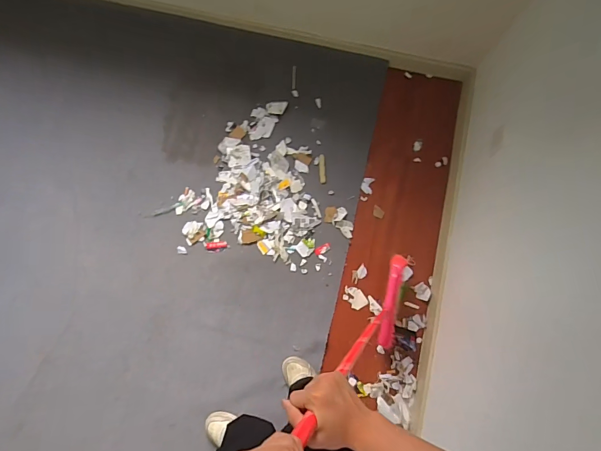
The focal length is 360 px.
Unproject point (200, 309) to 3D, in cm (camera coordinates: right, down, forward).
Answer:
(-38.2, 32.0, 137.6)

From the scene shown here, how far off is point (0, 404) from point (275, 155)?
4.434 feet

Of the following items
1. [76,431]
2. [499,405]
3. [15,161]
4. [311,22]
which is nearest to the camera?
[499,405]

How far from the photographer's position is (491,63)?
4.167ft

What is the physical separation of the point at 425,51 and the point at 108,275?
1613mm

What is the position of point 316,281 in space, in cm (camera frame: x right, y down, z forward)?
(6.3, 21.5, 138.5)

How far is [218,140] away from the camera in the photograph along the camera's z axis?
4.766ft

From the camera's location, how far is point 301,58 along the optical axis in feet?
4.909

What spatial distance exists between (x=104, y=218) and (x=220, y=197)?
457 mm

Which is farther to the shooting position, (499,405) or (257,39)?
(257,39)

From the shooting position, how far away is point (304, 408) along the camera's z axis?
0.501 meters

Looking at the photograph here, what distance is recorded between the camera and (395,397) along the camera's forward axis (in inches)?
51.02

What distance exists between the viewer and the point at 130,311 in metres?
1.365

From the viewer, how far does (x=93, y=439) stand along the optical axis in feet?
4.205

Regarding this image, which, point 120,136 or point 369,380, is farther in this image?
point 120,136

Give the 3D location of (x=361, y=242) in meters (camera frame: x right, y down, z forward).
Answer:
(0.235, 0.066, 1.402)

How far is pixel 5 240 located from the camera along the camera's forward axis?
4.588 ft

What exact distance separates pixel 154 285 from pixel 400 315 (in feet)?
3.085

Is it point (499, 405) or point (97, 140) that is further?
point (97, 140)

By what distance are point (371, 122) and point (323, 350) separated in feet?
2.952

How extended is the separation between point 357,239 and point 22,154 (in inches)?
54.33

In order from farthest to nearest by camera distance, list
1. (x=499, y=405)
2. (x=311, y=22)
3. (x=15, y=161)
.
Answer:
(x=311, y=22) > (x=15, y=161) > (x=499, y=405)

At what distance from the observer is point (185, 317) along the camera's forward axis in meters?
1.371
